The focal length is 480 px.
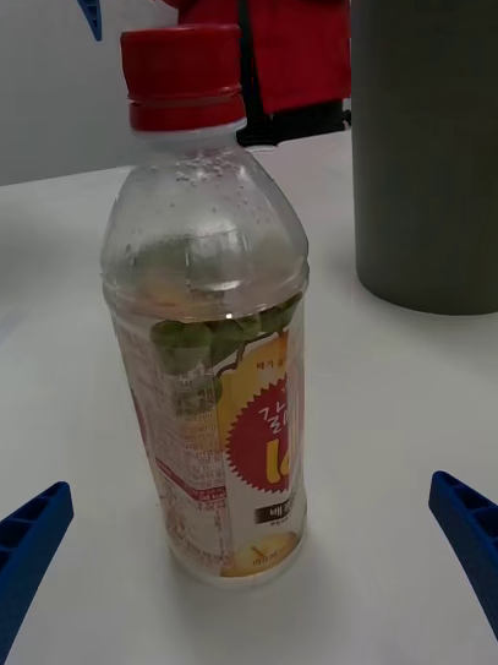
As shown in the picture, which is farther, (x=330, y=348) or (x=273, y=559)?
(x=330, y=348)

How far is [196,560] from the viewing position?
7.85 inches

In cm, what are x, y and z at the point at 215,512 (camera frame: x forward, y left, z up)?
(17.9, 1.3, -6.8)

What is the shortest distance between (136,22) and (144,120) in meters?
1.085

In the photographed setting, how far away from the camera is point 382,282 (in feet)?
1.344

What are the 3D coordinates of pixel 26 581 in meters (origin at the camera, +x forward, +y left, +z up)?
(0.106, 0.051, -0.057)

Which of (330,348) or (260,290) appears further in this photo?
(330,348)

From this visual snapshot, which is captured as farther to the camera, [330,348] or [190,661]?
[330,348]

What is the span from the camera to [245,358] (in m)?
0.145

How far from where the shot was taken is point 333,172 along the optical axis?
0.765 m

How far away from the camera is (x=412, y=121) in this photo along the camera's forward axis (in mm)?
323

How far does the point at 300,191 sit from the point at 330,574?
1.887 feet

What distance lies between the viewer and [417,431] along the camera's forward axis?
281 mm

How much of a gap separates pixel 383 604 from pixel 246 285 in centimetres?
15.1

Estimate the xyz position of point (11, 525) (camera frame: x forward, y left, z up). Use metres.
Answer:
(0.116, 0.059, -0.048)

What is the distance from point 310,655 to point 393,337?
9.54 inches

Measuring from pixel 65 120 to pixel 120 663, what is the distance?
1.116m

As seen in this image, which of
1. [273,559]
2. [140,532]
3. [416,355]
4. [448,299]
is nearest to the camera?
[273,559]

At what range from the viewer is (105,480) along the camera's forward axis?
0.254 meters

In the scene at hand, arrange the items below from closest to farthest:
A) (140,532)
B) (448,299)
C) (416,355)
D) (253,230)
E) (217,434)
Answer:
(253,230) → (217,434) → (140,532) → (416,355) → (448,299)

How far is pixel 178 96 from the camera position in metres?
0.120

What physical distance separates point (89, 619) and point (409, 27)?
0.357m

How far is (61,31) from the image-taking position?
97.9 centimetres
